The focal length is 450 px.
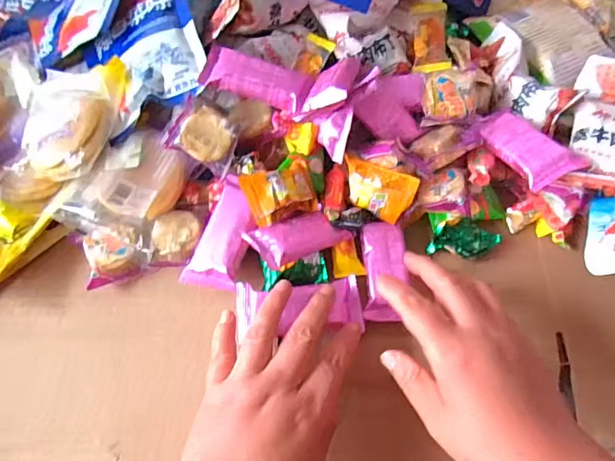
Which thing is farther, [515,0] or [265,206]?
[515,0]

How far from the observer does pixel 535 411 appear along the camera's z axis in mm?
260

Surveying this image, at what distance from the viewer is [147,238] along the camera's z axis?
14.60 inches

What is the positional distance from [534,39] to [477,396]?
0.348 m

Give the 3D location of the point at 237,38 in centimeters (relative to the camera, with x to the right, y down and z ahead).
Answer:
(-6.4, -17.5, 41.2)

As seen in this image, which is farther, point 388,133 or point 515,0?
point 515,0

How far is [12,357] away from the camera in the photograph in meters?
0.363

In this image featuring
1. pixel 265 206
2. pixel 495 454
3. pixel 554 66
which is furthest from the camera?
pixel 554 66

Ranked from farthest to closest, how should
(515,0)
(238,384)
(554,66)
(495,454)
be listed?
1. (515,0)
2. (554,66)
3. (238,384)
4. (495,454)

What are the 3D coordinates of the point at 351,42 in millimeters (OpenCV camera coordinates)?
(39, -165, 394)

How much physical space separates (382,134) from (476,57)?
0.147 meters

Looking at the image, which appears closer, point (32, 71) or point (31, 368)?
point (31, 368)

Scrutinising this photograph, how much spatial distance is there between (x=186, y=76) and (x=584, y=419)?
0.421 meters

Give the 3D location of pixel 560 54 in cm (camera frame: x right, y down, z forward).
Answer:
(24.2, -16.8, 42.6)

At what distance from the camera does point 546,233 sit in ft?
1.297

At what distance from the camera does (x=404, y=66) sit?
0.413 metres

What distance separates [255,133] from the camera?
38.8cm

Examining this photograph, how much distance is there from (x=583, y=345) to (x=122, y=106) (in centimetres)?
43.1

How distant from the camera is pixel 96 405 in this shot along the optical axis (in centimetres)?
35.5

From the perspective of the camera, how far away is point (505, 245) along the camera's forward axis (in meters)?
0.403

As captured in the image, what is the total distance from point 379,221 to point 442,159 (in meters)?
0.072

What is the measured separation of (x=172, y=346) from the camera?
36.0cm

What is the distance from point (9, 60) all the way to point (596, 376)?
58.8 cm
